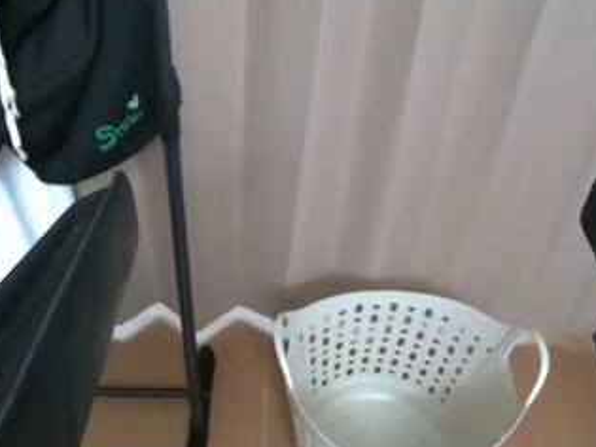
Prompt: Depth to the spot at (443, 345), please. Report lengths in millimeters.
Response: 1213

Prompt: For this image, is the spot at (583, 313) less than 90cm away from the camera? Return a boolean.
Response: false

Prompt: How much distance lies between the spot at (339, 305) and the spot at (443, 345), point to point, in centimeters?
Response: 24.0

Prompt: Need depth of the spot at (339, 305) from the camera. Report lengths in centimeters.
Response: 114.8

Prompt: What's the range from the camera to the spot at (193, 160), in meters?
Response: 1.118

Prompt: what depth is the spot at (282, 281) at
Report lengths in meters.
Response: 1.364

